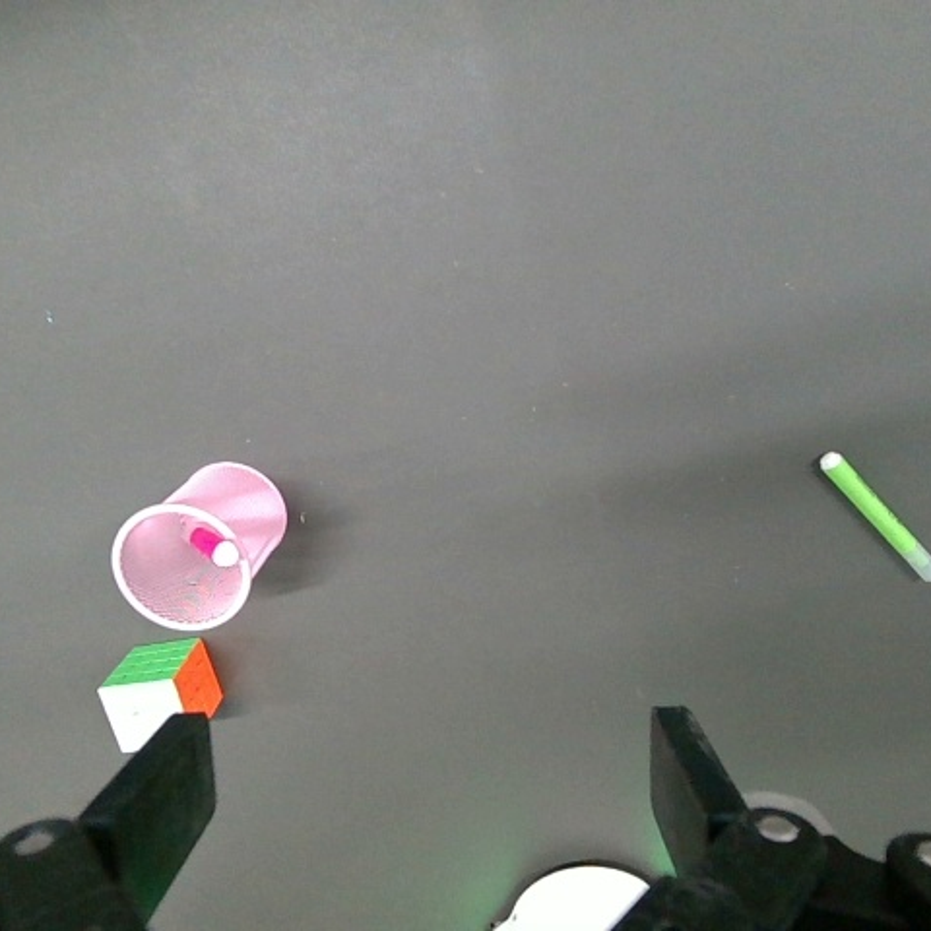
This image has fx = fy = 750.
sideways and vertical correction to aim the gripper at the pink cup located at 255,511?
Left: 14.9 cm / up: 0.4 cm
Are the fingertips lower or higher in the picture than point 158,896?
Higher
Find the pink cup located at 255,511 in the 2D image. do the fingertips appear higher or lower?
Lower
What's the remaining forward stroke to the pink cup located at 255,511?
36.5 cm
